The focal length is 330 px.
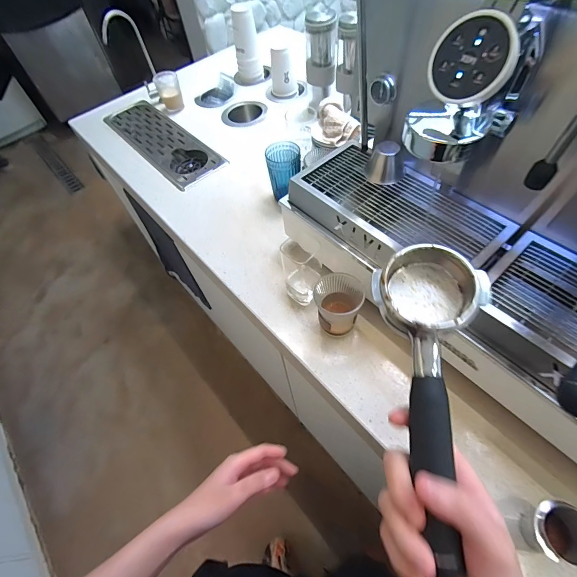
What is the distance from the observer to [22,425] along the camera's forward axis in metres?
1.398

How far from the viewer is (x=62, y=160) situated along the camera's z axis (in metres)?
2.310

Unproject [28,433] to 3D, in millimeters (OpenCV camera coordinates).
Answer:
(-1088, 606, 1387)

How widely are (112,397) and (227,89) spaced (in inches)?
51.29

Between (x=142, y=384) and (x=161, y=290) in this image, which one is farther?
(x=161, y=290)

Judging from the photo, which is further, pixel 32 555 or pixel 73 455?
pixel 73 455

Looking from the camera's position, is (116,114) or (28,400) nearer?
(116,114)

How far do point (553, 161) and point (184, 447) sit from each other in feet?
4.587

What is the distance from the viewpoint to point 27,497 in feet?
3.952

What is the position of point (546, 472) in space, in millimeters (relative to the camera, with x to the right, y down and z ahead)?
(367, 262, 473)

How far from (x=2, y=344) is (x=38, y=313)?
19.7cm

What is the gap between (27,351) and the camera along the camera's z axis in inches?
62.21

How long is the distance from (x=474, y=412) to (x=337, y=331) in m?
0.242

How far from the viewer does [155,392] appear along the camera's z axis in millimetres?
1409

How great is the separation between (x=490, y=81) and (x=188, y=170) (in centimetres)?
78.4

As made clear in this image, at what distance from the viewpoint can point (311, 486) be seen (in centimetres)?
120.0

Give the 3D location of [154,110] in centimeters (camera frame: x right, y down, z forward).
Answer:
(-43.6, -57.7, 107.7)

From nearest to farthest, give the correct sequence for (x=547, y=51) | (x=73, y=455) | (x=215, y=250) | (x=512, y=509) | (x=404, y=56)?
(x=547, y=51), (x=512, y=509), (x=404, y=56), (x=215, y=250), (x=73, y=455)

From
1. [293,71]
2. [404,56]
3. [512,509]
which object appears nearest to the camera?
[512,509]

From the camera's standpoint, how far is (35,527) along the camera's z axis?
114.2 centimetres

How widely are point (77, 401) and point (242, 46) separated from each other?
1538 mm

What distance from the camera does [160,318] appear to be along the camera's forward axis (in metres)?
1.643

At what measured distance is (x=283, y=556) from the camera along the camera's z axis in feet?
3.454
